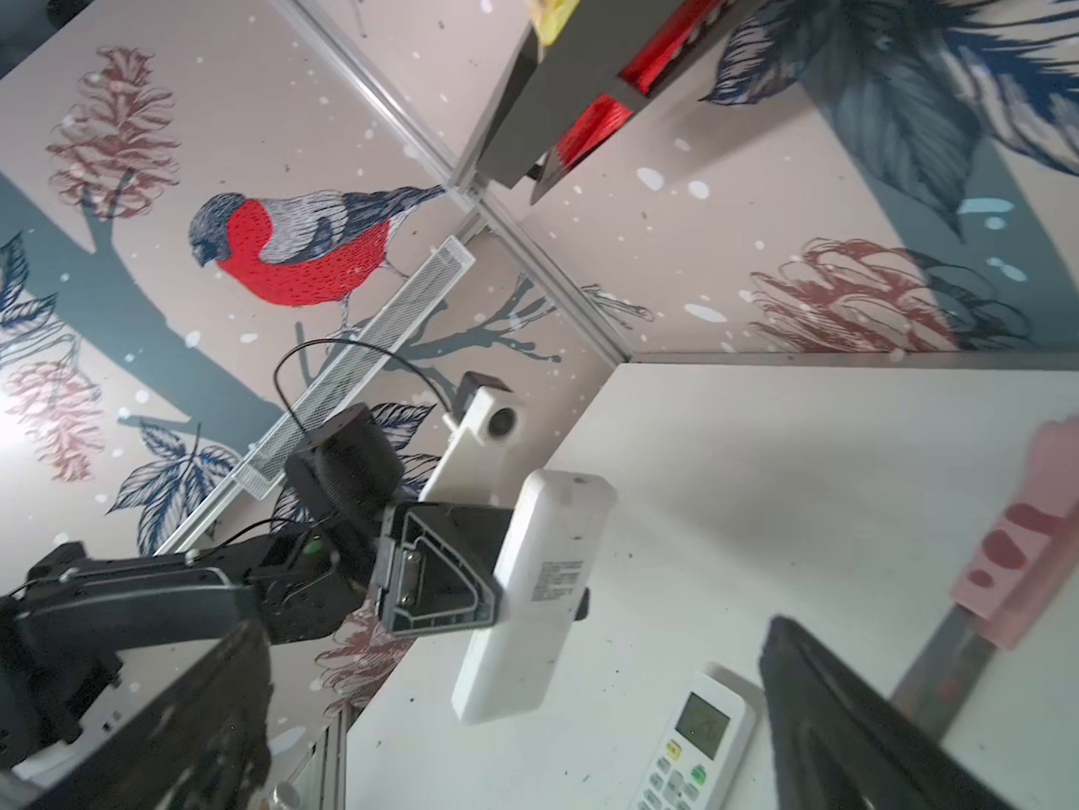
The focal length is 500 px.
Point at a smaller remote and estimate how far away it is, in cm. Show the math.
Position in the image: (696, 759)
Opposite edges: (661, 739), (734, 771)
Span in the image = √((734 − 661)² + (771 − 739)²) = 80 px
Real span ≈ 5.1 cm
Depth = focal length × real span ÷ span in the image = 500 × 5.1 ÷ 80 = 31.9 cm
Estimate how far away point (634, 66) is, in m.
0.255
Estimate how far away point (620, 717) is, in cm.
41.8
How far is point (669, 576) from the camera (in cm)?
48.0
